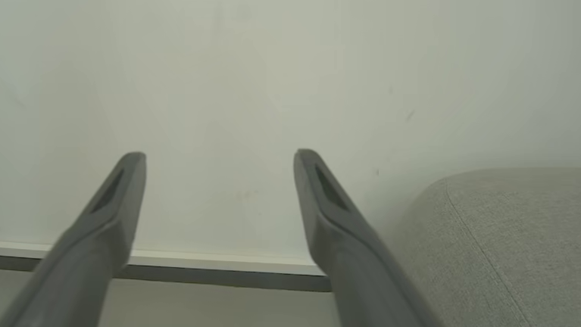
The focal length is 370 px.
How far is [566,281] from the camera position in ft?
0.988

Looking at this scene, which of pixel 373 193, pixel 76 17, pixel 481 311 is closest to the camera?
pixel 481 311

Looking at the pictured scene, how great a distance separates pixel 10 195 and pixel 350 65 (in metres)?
0.600

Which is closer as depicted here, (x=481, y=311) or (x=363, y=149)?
(x=481, y=311)

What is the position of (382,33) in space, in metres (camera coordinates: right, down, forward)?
(0.113, -0.163, 0.478)

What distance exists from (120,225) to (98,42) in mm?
475

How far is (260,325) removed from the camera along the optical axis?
62.5cm

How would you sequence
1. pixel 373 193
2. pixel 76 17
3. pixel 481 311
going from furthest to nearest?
1. pixel 373 193
2. pixel 76 17
3. pixel 481 311

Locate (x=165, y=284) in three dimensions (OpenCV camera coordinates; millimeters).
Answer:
(-236, 230, 681)

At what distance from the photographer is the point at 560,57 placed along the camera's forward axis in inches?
19.67

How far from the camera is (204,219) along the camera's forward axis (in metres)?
0.613

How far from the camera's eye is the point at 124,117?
519 millimetres

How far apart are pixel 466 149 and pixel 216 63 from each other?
371 millimetres

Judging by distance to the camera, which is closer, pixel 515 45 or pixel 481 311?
pixel 481 311

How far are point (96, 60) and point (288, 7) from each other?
0.273 metres

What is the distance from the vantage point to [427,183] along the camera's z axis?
58.5 cm

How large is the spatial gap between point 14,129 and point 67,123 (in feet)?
0.309

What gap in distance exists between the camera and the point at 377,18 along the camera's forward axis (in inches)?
18.45

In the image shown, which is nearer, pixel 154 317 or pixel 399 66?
pixel 399 66

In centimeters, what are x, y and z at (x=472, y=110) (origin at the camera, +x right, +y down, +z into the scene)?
(24.1, -7.3, 53.1)

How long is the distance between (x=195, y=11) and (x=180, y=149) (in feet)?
0.662

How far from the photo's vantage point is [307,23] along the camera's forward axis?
46.8 cm

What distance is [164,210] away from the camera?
60.2 centimetres
